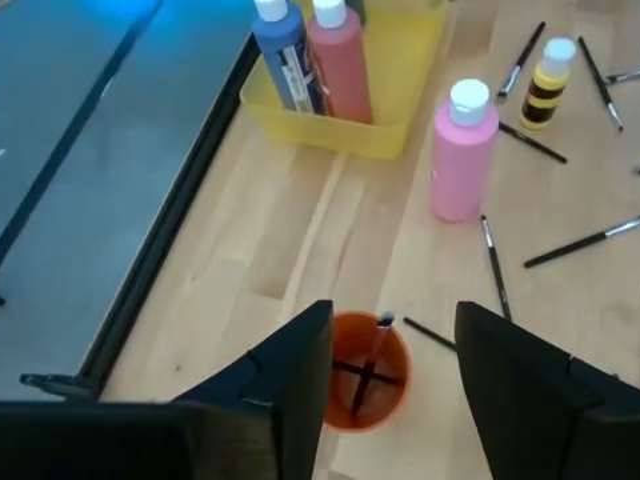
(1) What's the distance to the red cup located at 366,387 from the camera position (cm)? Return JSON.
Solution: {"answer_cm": 34.9}
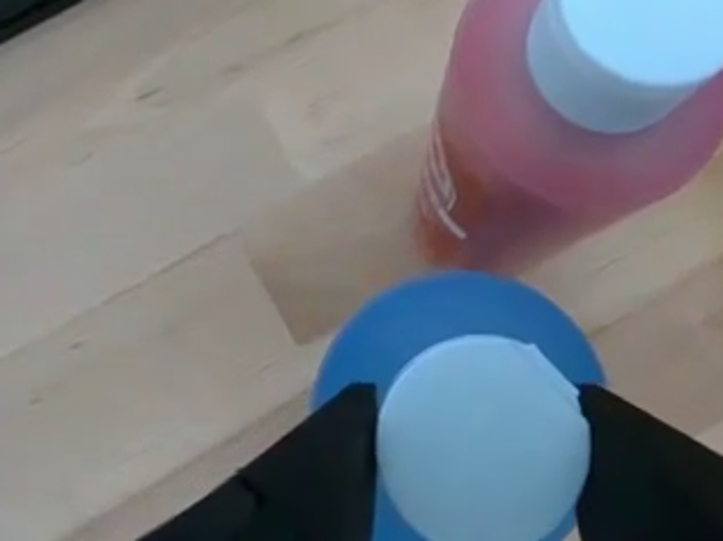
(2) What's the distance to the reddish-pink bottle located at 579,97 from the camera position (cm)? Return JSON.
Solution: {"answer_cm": 10.9}
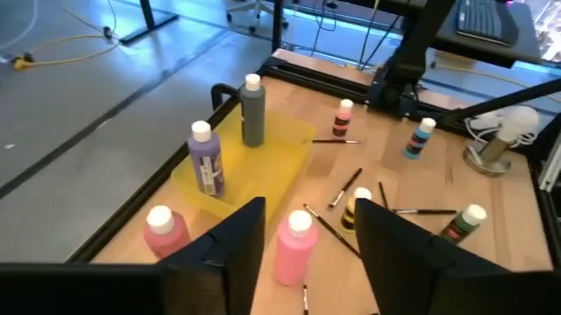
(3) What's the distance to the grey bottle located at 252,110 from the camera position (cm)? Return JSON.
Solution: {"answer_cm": 56.3}
